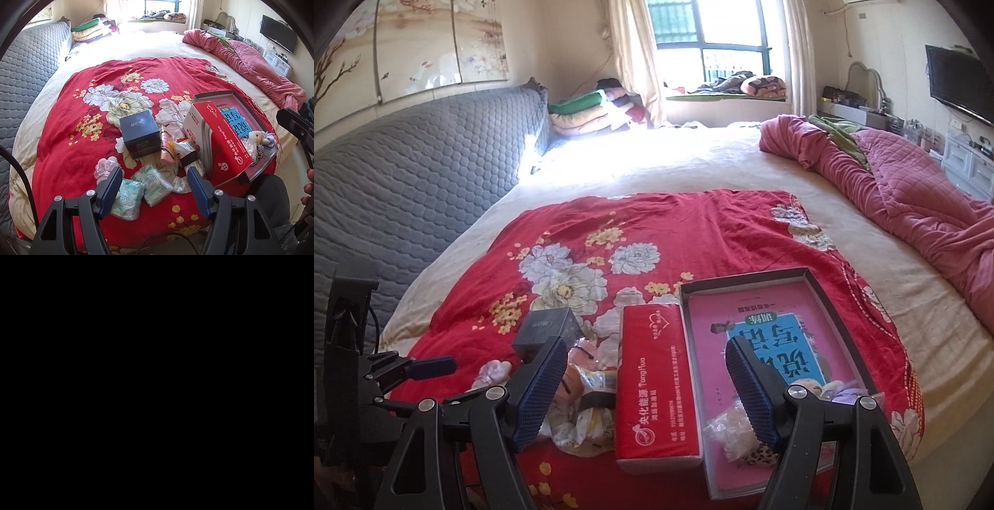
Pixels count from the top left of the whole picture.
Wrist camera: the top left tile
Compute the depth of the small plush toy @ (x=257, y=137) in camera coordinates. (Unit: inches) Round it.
10 inches
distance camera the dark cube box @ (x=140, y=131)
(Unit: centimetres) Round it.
24 centimetres
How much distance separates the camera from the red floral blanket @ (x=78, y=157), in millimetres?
259 millimetres
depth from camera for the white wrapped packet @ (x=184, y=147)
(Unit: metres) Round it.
0.25 metres
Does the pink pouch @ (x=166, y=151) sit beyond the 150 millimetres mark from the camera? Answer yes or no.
yes
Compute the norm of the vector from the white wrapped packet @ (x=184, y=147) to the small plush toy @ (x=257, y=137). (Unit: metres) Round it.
0.23 metres
